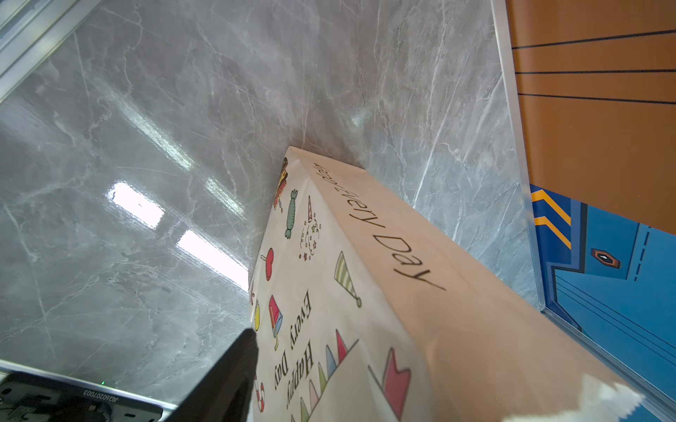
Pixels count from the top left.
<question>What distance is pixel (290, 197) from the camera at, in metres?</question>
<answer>0.229 metres</answer>
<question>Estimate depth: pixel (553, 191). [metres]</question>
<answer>0.463 metres</answer>
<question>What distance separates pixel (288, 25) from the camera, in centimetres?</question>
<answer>23.7 centimetres</answer>
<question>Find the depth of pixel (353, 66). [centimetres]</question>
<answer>27.3 centimetres</answer>
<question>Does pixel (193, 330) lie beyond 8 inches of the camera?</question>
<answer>Yes</answer>
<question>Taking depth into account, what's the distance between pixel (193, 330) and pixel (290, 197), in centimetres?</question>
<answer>26.1 centimetres</answer>
